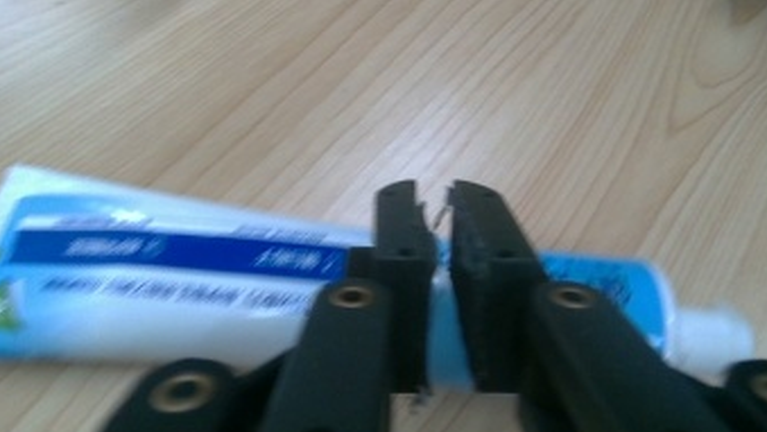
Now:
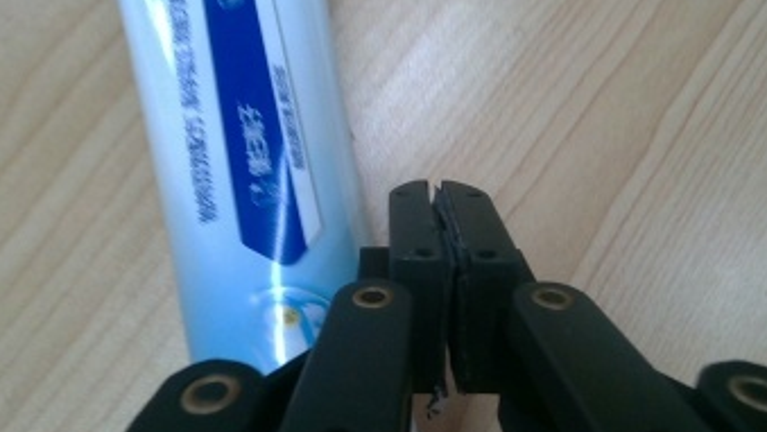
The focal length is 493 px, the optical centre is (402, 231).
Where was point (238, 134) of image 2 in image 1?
moved
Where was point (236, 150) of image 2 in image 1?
moved
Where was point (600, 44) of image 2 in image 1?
[552, 235]
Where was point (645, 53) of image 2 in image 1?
[591, 243]
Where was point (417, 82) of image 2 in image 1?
hidden
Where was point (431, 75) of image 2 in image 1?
hidden
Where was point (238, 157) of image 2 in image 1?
moved
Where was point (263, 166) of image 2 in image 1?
moved
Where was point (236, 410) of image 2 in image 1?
on the gripper
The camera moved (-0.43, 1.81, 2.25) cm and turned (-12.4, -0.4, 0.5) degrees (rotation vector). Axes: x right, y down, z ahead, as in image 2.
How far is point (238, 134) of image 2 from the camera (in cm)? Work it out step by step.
Same point in image 1: it moved, so can't triangulate
Estimated depth ≈ 10.1 cm
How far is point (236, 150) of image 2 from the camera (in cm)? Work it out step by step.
Same point in image 1: it moved, so can't triangulate
Estimated depth ≈ 10.1 cm
